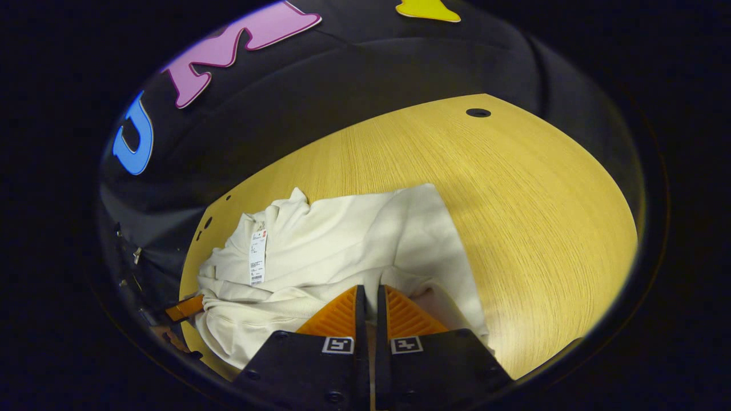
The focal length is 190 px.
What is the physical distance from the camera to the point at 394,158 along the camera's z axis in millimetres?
288

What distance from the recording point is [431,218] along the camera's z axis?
169 mm

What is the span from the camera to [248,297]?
0.193 m

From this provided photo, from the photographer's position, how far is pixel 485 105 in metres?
0.308

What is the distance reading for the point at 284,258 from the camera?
22.4cm

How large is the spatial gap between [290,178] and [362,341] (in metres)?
0.387

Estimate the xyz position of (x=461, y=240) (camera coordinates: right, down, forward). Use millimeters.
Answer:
(93, 33, 162)

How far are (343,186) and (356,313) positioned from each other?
0.225 metres

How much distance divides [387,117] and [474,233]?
1.267 feet

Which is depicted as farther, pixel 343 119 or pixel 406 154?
pixel 343 119

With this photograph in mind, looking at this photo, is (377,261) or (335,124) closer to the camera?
(377,261)

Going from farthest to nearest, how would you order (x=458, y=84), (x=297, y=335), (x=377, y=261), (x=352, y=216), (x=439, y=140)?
(x=458, y=84), (x=439, y=140), (x=352, y=216), (x=377, y=261), (x=297, y=335)

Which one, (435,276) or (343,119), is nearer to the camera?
(435,276)

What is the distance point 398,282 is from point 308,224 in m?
0.150

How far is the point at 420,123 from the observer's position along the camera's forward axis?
335mm

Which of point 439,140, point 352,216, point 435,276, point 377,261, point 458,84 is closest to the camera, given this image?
point 435,276

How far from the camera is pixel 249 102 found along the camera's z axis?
284 mm

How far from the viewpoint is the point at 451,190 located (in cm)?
20.4

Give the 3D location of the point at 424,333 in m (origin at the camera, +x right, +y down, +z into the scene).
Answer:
(0.030, 0.073, 0.071)

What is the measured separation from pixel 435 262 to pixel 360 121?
0.448m

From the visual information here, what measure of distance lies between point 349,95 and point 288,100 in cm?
14.7

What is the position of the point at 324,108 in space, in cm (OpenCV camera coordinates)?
(-10.4, -28.8, 38.1)

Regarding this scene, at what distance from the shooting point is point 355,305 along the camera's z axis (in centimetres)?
10.6
